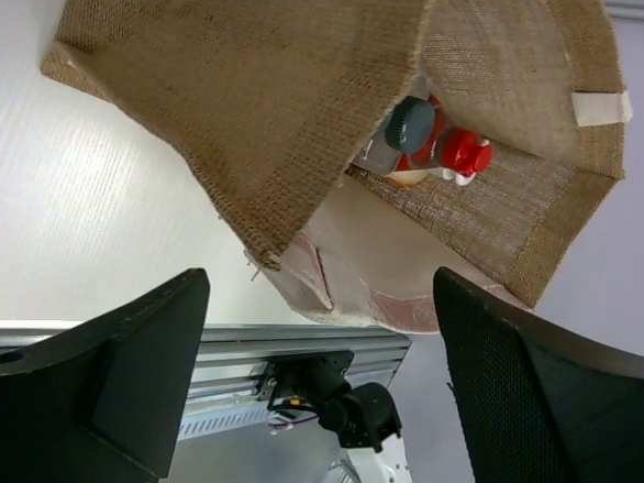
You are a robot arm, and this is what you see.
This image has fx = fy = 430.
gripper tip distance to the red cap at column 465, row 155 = 7.7 inches
